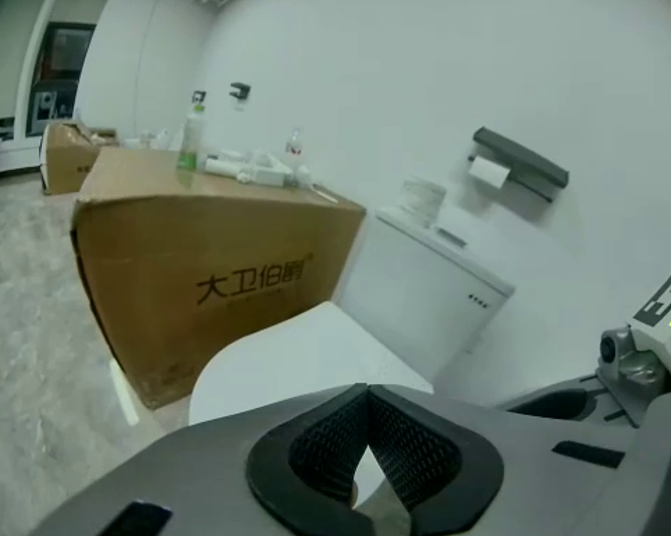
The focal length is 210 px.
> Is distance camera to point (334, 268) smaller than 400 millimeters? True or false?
false
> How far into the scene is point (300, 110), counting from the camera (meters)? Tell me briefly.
From the viewpoint of this photo, point (300, 110) is 0.941 meters away.
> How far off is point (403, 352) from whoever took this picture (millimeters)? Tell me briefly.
Looking through the camera, point (403, 352) is about 474 millimeters away.
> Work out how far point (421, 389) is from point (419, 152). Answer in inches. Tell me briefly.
The distance of point (421, 389) from point (419, 152) is about 28.1 inches.
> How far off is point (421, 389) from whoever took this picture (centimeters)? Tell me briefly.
The distance from the camera to point (421, 389) is 39.3 centimeters.
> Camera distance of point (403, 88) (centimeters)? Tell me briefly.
Relative to the camera, point (403, 88) sits at a depth of 61.2 centimeters.
